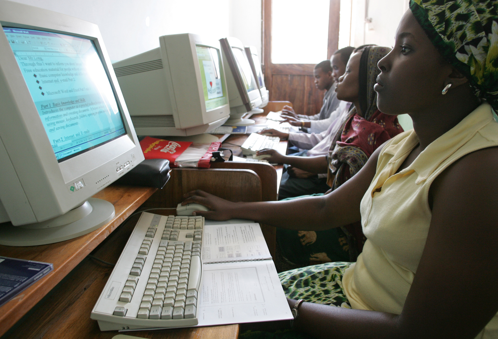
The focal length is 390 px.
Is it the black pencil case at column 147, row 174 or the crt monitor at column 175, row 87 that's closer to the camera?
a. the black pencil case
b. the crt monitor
a
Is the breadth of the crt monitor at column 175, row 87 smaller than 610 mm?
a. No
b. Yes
b
